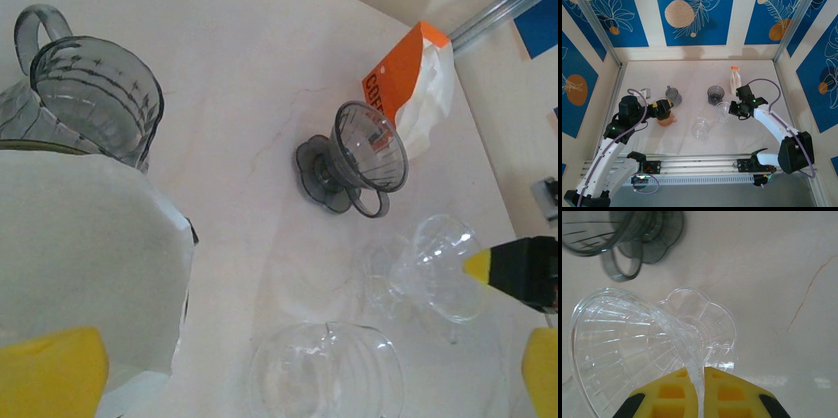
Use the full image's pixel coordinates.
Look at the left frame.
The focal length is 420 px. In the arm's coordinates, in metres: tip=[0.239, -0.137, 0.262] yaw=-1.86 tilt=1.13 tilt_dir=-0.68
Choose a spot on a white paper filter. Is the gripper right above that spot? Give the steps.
White paper filter: at (72, 246)
Going straight down, the gripper lands at: (179, 383)
Gap right in the image ≈ -0.039 m
Gap up in the image ≈ 0.051 m
Image right, in the arm's axes = (cos(yaw), sin(yaw)) = (cos(-1.86), sin(-1.86)) = (-0.285, -0.958)
Image up, in the arm's axes = (-sin(yaw), cos(yaw)) = (0.958, -0.285)
Move = gap right × image right + gap up × image up = -0.039 × (-0.285, -0.958) + 0.051 × (0.958, -0.285) = (0.060, 0.023) m
Goal = tip + move = (0.239, -0.137) + (0.060, 0.023) = (0.299, -0.114) m
Distance to move = √(0.060² + 0.023²) = 0.064 m
Lined up (within 0.02 m)? 0.064 ≥ 0.02, so no
